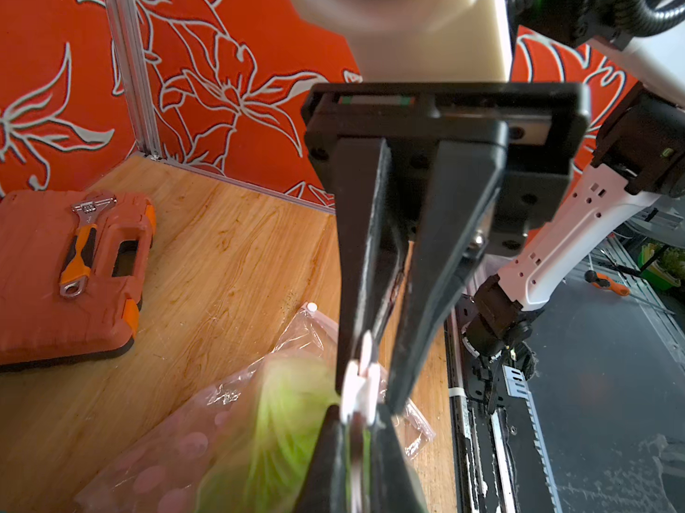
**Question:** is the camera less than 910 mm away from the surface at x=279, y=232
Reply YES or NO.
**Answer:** YES

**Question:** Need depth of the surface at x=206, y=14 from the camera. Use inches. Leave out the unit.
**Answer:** 22.5

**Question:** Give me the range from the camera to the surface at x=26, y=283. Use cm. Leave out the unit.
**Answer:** 40.9

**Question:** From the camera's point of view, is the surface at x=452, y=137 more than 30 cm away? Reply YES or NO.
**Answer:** NO

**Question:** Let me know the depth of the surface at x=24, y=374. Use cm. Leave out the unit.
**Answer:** 39.6

